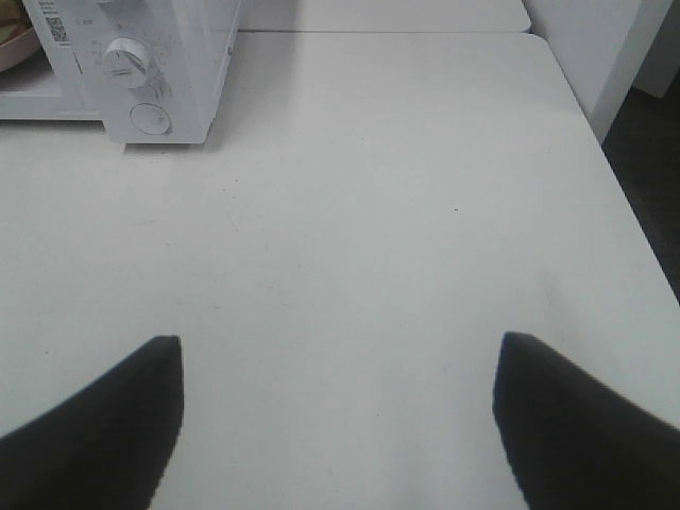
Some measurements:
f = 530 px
Q1. Would the round control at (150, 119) survive a crop that discards everything to the right of the gripper?
[A] yes
[B] no
A1. A

Q2. In which direction, left or right, would the round control travel across the frame if it were brought toward the middle?
[A] left
[B] right
A2. B

Q3. If I flick the microwave at (138, 66) sideways toward whichever left-or-right border of the image is farthest, does it go right or left?
[A] right
[B] left
A3. A

